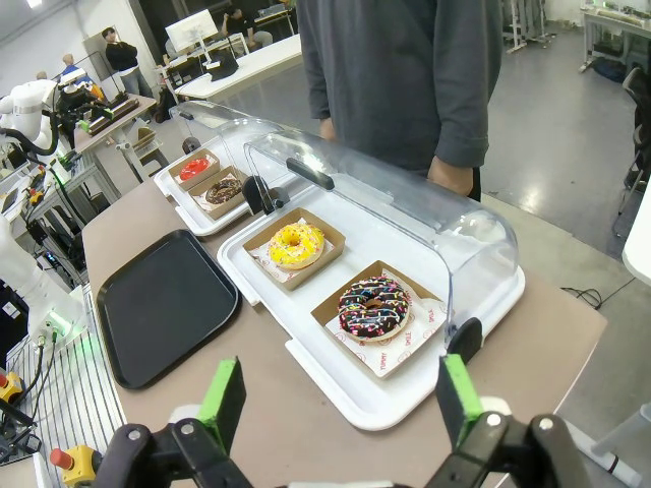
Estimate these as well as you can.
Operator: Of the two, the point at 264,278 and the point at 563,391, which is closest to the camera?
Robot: The point at 563,391.
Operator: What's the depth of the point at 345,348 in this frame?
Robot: 455 millimeters.
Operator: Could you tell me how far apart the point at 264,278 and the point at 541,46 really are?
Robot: 4395 millimeters.
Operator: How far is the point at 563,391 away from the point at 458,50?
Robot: 485 millimeters.
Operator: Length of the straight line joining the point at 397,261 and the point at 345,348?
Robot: 165 millimeters.
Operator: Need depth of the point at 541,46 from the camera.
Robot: 3227 millimeters.
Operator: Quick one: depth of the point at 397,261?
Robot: 549 millimeters.
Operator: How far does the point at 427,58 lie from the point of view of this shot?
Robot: 520 millimeters.
